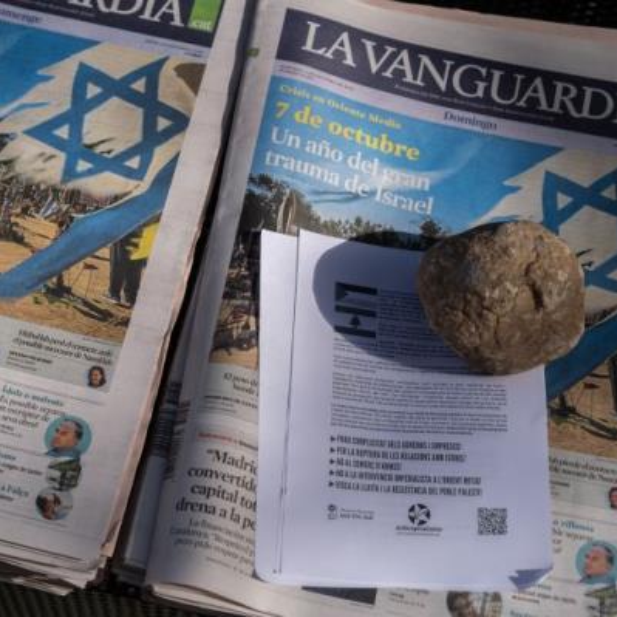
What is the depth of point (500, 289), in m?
0.58
